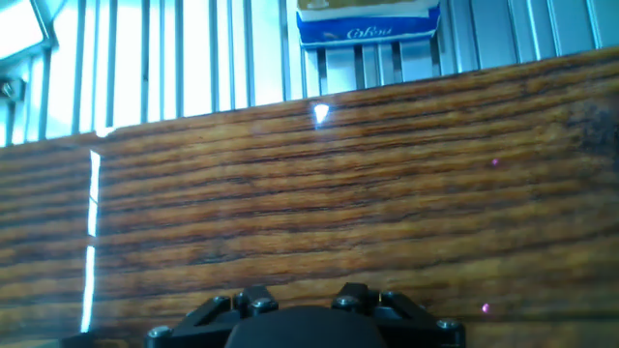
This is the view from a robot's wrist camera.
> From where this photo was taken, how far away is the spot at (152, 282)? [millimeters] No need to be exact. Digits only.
441
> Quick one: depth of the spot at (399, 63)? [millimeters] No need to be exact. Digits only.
464
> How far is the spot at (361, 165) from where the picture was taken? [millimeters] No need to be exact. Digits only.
443
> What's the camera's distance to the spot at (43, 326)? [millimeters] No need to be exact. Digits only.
444
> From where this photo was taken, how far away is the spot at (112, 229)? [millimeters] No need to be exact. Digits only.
457
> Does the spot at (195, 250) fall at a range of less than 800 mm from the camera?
yes
